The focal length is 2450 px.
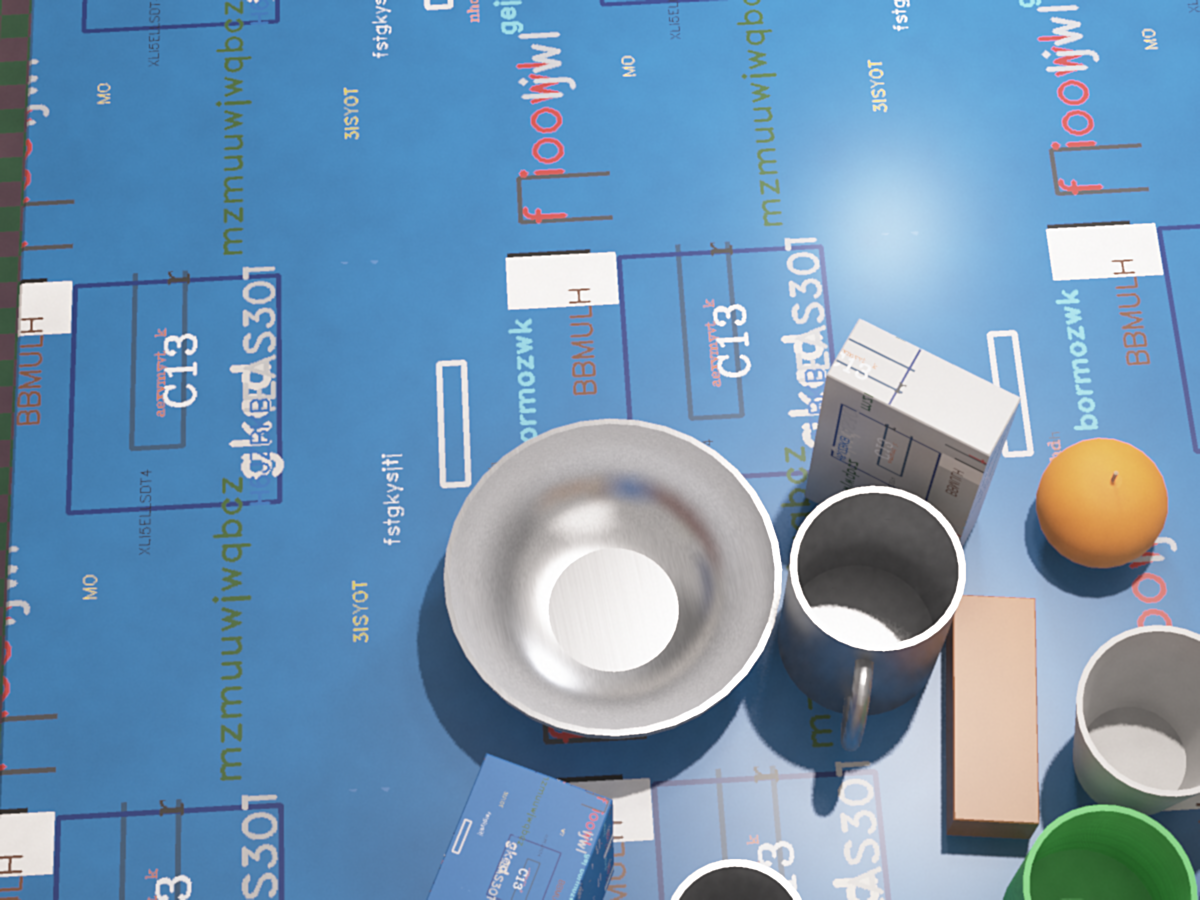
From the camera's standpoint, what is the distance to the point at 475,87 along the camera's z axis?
152.6 centimetres

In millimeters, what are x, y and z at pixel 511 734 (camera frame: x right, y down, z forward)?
(-49, 158, 1361)

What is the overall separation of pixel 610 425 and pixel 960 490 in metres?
0.20

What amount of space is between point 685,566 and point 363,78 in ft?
1.25

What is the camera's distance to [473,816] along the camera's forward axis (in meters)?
1.19

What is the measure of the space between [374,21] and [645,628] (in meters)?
0.44

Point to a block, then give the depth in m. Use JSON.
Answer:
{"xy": [992, 718], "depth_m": 1.327}

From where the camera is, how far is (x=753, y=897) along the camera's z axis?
1.29m

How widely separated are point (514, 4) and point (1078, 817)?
0.63 m

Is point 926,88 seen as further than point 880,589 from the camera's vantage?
Yes

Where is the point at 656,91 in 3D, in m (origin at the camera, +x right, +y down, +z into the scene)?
(0.035, -0.223, 1.524)

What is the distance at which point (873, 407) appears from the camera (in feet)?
4.15

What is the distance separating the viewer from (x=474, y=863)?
3.877ft

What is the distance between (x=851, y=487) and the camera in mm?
1368

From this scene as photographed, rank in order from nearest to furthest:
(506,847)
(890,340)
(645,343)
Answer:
(506,847) < (890,340) < (645,343)

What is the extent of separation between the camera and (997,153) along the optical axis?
1504mm

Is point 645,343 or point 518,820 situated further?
point 645,343

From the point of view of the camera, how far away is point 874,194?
4.900 ft

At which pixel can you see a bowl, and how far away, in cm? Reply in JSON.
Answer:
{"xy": [612, 578], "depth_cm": 139.2}
